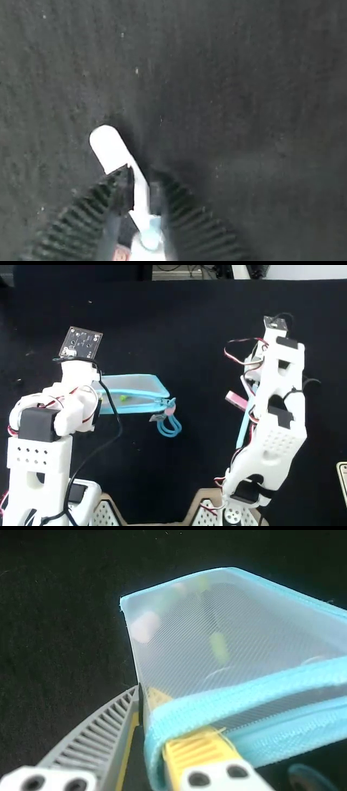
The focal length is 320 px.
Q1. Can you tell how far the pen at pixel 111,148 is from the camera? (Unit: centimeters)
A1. 12.2

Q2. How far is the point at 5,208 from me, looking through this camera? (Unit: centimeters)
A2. 14.1

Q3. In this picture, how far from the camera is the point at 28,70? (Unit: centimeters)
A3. 11.9

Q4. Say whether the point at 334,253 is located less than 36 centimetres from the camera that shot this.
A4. Yes.

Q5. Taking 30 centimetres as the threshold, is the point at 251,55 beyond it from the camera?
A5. No.

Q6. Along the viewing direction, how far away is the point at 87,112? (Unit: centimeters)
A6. 12.5

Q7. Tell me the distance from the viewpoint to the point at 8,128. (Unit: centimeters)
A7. 12.7

